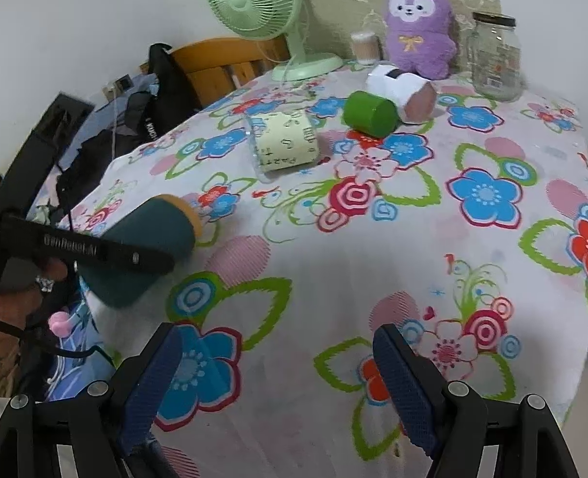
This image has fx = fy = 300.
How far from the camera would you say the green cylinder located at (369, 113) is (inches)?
12.2in.
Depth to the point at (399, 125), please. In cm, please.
34.3cm.
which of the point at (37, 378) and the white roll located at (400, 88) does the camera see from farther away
The point at (37, 378).
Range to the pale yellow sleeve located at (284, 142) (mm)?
289mm.
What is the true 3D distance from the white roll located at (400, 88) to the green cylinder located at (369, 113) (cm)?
5.5cm.
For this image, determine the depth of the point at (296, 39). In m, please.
0.564m.
